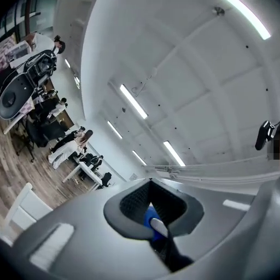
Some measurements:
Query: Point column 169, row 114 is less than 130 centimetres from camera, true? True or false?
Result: false
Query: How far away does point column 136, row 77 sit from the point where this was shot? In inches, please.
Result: 97.3 inches
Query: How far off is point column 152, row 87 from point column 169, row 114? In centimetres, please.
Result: 107.3 centimetres
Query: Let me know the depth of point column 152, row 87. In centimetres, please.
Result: 243.5 centimetres
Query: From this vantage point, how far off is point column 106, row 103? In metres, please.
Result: 4.292 metres
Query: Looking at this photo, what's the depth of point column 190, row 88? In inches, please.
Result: 70.8 inches
